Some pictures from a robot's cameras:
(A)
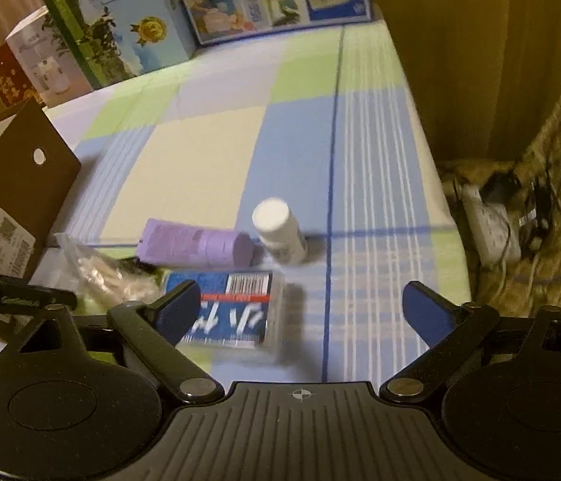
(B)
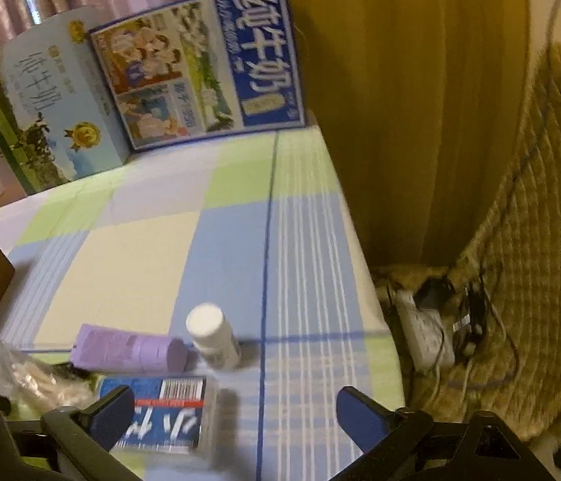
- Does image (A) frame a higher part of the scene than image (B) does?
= no
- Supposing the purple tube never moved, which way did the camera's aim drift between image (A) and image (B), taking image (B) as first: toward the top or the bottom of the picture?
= the bottom
